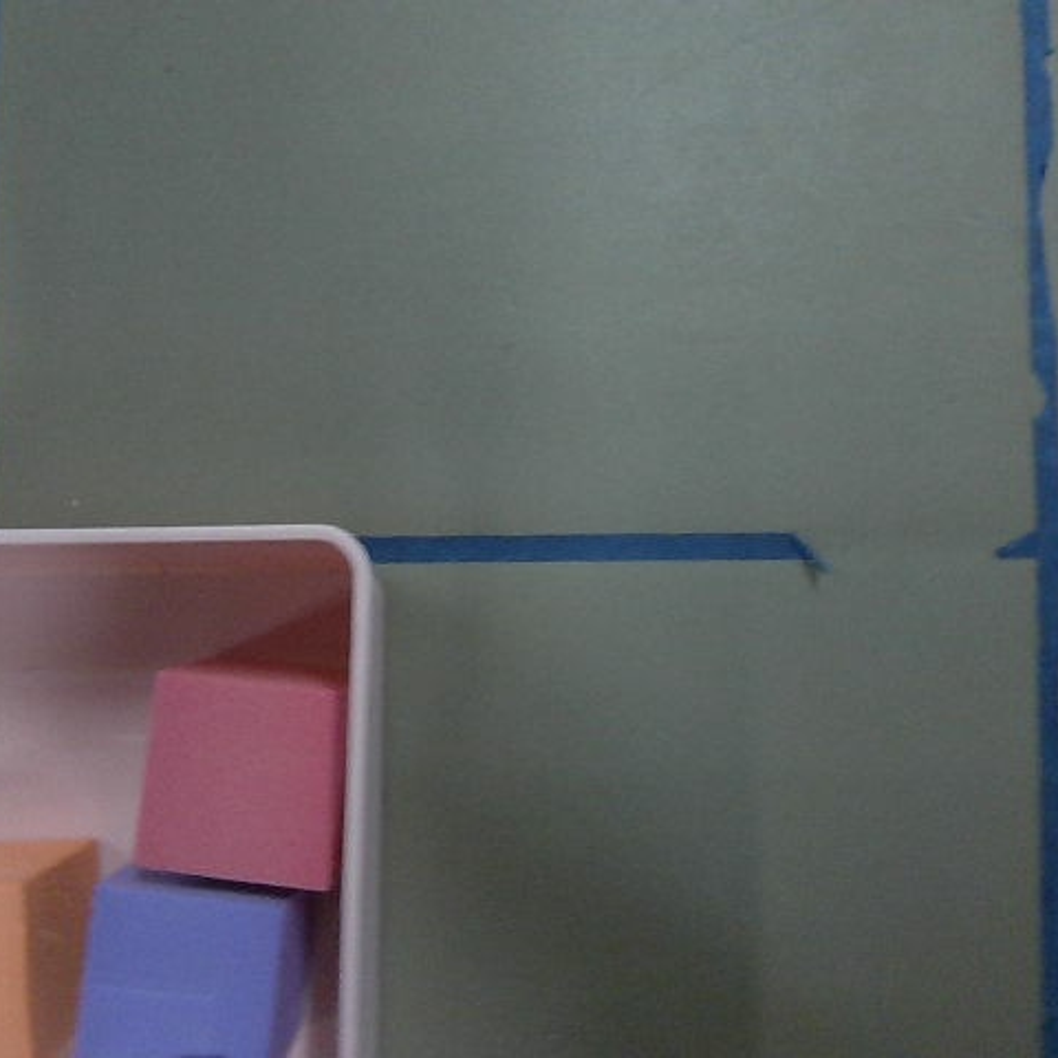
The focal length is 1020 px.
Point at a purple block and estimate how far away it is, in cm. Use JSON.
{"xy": [197, 964], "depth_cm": 30.5}
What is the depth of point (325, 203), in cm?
38.8
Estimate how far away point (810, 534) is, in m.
0.37
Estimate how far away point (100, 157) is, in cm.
39.5
